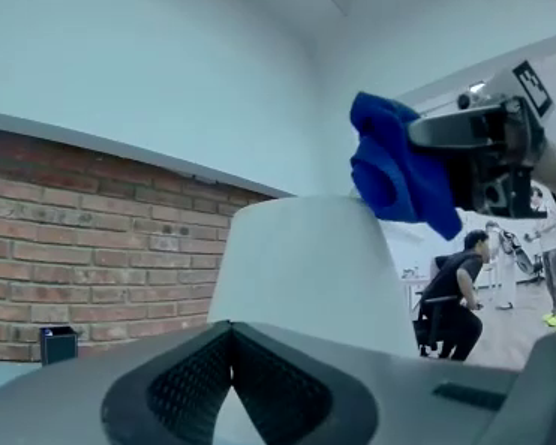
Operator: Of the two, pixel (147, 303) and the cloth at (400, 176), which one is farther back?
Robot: Pixel (147, 303).
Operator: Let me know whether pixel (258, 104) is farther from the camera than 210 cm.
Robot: No.
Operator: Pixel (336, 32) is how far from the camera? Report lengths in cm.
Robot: ~169.8 cm.
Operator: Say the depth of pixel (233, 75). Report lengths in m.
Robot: ~0.993 m.
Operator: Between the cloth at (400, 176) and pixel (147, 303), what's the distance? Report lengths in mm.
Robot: ~796 mm.
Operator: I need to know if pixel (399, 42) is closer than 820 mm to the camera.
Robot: No.
